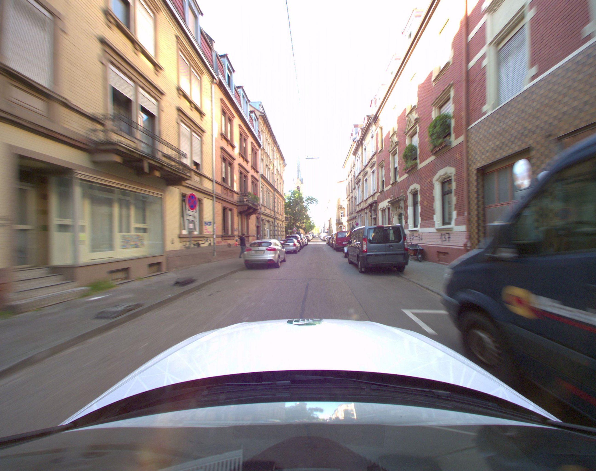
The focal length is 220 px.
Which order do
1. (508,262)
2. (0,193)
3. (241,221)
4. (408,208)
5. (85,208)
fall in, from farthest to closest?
(241,221)
(408,208)
(85,208)
(0,193)
(508,262)

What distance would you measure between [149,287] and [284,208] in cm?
3694

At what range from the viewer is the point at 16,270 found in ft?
15.3

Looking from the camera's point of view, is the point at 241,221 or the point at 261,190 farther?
the point at 261,190

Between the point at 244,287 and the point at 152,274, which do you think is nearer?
the point at 244,287

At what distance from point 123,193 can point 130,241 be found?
5.67ft

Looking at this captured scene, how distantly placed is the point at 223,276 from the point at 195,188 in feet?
20.2

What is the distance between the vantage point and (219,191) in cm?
1445

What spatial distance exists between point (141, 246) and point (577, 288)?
36.1ft

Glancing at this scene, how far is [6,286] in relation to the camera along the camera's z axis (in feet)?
14.5

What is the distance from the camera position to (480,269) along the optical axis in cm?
234

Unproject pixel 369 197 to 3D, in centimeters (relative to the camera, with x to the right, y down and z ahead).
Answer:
(722, -387, 2389)

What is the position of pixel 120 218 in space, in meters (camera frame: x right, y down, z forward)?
(-6.56, -0.56, 8.04)

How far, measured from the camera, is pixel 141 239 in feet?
28.9

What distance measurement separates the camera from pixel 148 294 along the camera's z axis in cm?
596

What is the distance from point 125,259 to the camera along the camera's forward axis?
724cm

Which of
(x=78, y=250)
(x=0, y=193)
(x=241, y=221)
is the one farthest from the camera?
(x=241, y=221)

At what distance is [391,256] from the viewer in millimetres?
8250

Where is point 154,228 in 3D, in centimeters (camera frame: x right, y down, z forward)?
(-605, -22, 915)

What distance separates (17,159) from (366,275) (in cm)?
978

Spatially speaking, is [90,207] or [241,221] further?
[241,221]

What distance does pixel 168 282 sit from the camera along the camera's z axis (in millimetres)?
7439

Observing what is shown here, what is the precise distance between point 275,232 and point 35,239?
2764 cm
